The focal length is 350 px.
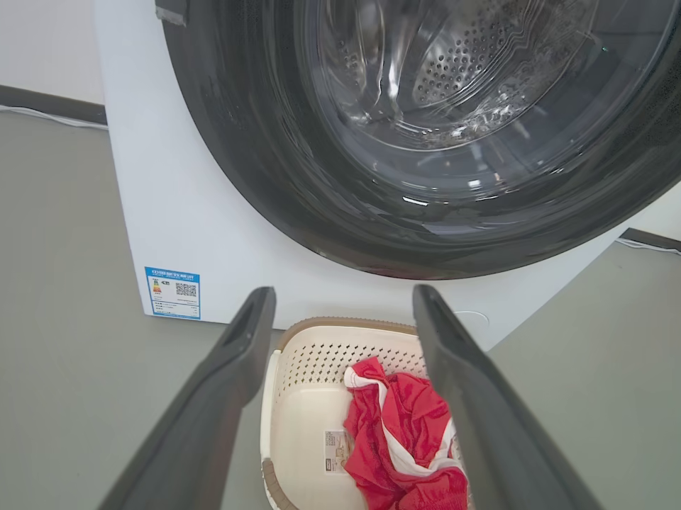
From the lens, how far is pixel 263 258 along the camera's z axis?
43.6cm

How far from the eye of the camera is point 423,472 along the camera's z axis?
15.87 inches

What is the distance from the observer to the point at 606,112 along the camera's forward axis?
1.028 feet

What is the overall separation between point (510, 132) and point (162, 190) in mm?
374

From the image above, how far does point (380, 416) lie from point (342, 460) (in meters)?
0.080

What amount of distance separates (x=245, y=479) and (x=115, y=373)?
0.224 metres

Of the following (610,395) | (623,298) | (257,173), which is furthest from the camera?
(623,298)

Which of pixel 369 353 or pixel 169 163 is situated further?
pixel 369 353

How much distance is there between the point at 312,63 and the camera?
0.287 m

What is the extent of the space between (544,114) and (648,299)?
0.891 metres

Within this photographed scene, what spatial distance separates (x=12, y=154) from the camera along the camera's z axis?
0.682 m

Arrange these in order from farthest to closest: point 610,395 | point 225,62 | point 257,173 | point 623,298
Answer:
point 623,298
point 610,395
point 257,173
point 225,62

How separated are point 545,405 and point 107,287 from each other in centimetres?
77.6

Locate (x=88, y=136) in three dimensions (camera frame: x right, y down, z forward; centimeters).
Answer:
(-58.0, -27.4, 77.9)

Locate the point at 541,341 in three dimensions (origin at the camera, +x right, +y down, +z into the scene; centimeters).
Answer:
(42.1, 18.2, 71.6)

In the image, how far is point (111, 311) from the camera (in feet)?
1.733

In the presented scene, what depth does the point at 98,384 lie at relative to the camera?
0.460 metres

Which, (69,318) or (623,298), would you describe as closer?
(69,318)

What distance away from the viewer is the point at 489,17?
289 mm

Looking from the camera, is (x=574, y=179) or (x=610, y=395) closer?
(x=574, y=179)

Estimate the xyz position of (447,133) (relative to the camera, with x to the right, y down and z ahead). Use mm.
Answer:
(116, -132, 366)

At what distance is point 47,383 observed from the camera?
0.444m

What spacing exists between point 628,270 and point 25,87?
1.702 meters
